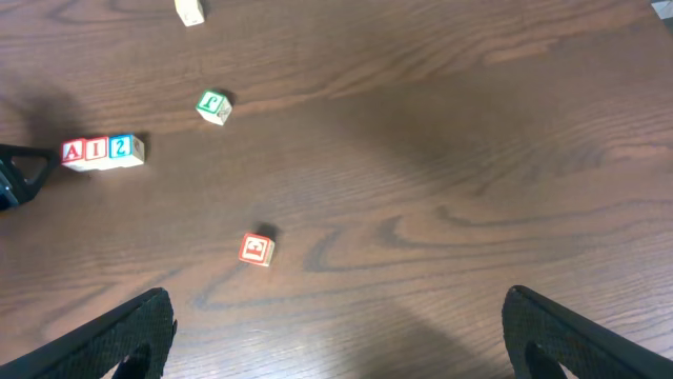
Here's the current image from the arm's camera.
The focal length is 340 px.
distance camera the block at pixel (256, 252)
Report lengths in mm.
386mm

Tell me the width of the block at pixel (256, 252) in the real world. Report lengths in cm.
3.4cm

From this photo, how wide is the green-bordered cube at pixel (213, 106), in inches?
1.5in

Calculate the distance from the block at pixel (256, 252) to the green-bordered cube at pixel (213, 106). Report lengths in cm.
19.5cm

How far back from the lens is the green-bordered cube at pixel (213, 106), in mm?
437mm

